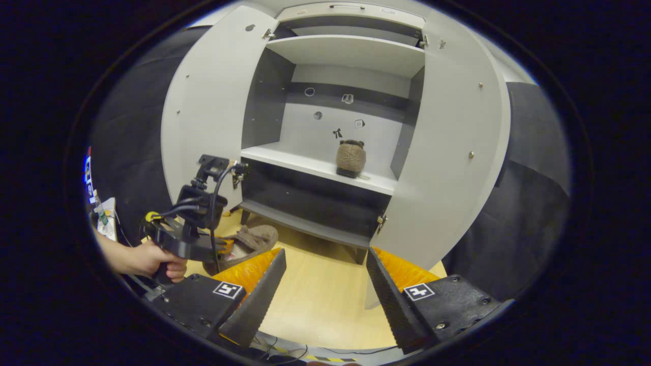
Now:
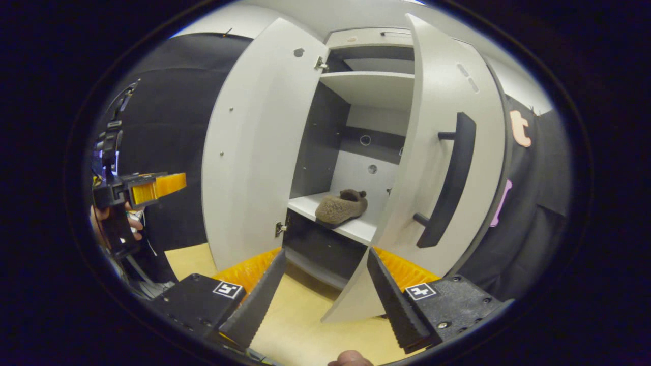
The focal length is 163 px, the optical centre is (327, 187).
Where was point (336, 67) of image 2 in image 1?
[283, 35]
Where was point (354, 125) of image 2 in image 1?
[299, 80]
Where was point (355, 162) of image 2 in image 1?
[301, 111]
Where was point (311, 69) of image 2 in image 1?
[259, 39]
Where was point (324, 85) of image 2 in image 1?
[270, 50]
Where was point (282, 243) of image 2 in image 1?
[242, 196]
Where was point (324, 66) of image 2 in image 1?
[272, 35]
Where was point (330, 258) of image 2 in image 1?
[289, 204]
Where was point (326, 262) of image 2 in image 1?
[286, 207]
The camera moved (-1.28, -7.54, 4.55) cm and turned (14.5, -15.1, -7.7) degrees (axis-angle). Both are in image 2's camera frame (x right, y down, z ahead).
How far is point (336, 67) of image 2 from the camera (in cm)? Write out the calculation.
Same point in image 1: (283, 35)
Lens distortion: too large to triangulate
Depth by eye ≈ 42.4 cm
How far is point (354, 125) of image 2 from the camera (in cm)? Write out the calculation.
Same point in image 1: (299, 80)
Lens distortion: too large to triangulate
Depth by eye ≈ 64.3 cm
